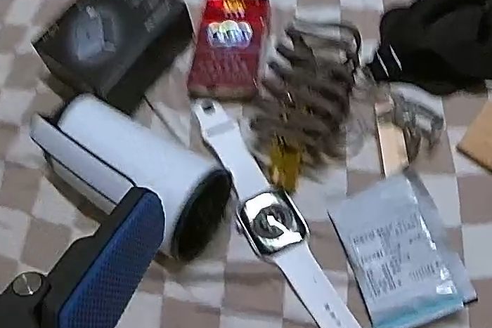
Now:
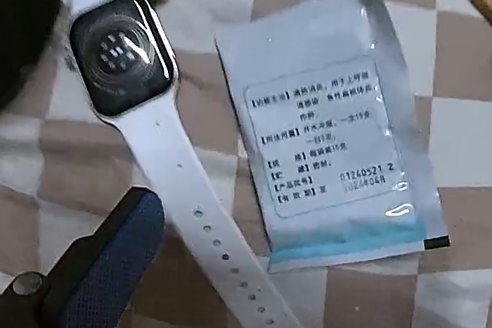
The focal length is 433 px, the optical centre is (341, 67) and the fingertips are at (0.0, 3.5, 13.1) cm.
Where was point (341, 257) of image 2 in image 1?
[414, 321]
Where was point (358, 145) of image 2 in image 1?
[416, 255]
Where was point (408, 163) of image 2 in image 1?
[447, 260]
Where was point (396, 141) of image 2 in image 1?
[438, 249]
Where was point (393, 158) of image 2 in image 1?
[438, 259]
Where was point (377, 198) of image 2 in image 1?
[432, 282]
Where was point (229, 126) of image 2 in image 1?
[341, 256]
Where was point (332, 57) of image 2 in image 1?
[395, 209]
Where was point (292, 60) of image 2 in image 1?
[373, 215]
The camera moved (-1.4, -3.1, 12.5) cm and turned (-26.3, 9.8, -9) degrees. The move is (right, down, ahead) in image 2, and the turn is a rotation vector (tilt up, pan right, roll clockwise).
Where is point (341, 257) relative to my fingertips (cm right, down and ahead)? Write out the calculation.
Match in image 1: (414, 321)
Lens distortion: too large to triangulate
Depth ≈ 14.7 cm
Right of the camera ≈ 0.0 cm
Down from the camera ≈ 6.9 cm
Offset = (right, down, depth) − fingertips = (0.0, 6.9, 14.7) − (0.0, 3.5, 13.1) = (0.0, 3.4, 1.6) cm
If I closed now, would that point be between the fingertips? no
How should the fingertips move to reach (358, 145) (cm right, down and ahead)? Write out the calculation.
Match in image 1: (416, 255)
Lens distortion: too large to triangulate
Depth ≈ 14.9 cm
Right of the camera = (x − centre x) × depth / focal length = (358 − 341) × 14.9 / 433 = 0.6 cm
Down from the camera = (y − centre y) × depth / focal length = (145 − 67) × 14.9 / 433 = 2.7 cm
Offset = (right, down, depth) − fingertips = (0.6, 2.7, 14.9) − (0.0, 3.5, 13.1) = (0.6, -0.8, 1.8) cm
If I closed now, would that point be between the fingertips? no
